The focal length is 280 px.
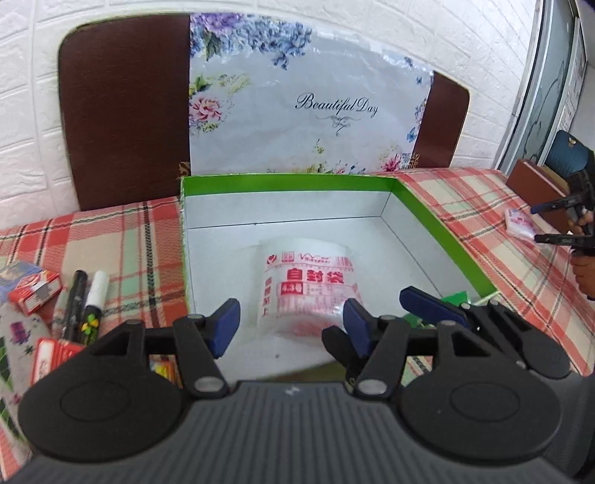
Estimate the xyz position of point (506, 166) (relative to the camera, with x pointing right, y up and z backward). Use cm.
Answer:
(93.4, 31.7, -89.7)

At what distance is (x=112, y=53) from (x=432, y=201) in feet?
1.801

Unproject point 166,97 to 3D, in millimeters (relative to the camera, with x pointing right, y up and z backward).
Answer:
(-148, 170, -278)

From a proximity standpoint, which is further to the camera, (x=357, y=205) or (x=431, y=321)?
(x=357, y=205)

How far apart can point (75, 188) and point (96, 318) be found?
211mm

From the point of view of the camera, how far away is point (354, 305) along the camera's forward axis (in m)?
0.125

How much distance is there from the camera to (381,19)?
34.4 cm

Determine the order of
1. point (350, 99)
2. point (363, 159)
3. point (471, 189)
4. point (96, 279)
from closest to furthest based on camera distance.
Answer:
1. point (96, 279)
2. point (350, 99)
3. point (363, 159)
4. point (471, 189)

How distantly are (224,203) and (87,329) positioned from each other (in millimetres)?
188

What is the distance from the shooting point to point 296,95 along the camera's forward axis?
0.355 meters

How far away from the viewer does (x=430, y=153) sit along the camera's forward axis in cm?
59.5

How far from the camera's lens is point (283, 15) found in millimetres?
288

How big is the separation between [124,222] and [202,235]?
0.354 ft

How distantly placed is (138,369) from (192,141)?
0.326 m

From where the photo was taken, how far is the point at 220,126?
0.334 metres

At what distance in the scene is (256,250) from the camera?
0.295m

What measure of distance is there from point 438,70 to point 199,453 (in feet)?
2.277

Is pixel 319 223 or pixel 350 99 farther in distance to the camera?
pixel 350 99

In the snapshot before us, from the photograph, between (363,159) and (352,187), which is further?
(363,159)

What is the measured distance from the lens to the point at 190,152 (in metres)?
0.337

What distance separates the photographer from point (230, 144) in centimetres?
35.8

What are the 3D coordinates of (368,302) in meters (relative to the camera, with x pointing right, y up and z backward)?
(0.080, -0.063, -0.268)

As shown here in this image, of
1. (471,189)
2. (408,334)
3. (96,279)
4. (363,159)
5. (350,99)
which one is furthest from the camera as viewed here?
(471,189)
